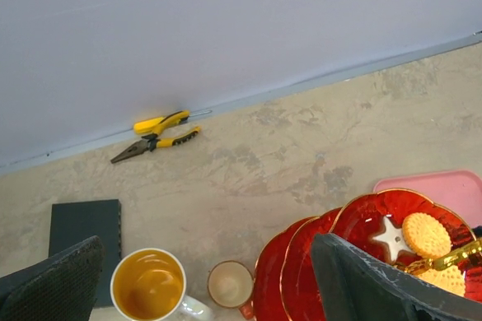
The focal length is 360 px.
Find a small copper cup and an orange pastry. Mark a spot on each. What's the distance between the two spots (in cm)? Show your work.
Small copper cup: pixel (230, 280), depth ~ 52.8 cm
Orange pastry: pixel (426, 236), depth ~ 32.9 cm
Difference across the image ~ 20.7 cm
Depth difference = 52.8 - 32.9 = 19.9 cm
Straight-line distance = sqrt(difference across the image**2 + depth difference**2) = sqrt(20.7**2 + 19.9**2) = 28.7 cm
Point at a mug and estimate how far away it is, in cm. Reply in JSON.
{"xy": [147, 281], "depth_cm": 48.4}
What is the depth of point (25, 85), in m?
0.487
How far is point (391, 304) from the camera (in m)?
0.086
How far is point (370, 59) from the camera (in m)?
0.756
